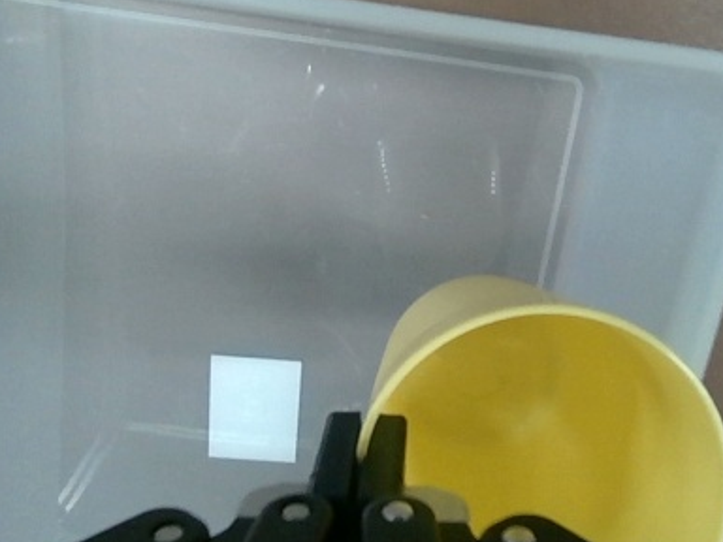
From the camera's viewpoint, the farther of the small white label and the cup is the small white label.
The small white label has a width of 36 millimetres.
